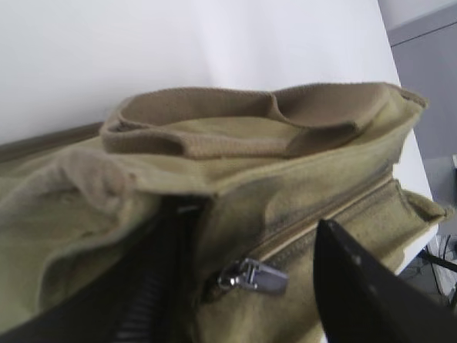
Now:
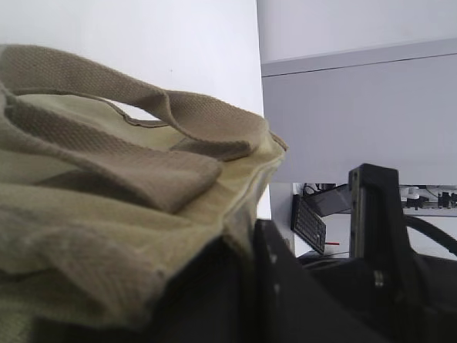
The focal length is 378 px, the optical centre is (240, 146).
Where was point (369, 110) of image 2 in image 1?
out of view
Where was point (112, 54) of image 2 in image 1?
[235, 60]
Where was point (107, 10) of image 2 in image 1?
[224, 21]
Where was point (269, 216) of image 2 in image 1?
[428, 194]
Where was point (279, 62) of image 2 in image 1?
[407, 24]
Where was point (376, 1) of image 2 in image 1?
out of view
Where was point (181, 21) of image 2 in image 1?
[293, 11]
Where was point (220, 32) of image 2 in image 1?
[334, 12]
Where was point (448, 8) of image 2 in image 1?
out of view
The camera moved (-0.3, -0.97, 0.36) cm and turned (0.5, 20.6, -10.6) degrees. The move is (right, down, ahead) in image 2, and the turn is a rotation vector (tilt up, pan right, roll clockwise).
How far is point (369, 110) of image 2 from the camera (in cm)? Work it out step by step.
In image 1: out of view, so can't triangulate
Depth ≈ 101.8 cm
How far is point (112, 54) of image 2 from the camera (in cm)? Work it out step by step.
In image 1: (235, 60)
Lens distortion: small
Corrected for the turn = (235, 60) rotated by (-0.5, -20.6, 10.6) degrees = (111, 45)
Shift in y = 45 - 54 = -9 px, too small to triangulate
Depth ≈ 35.2 cm
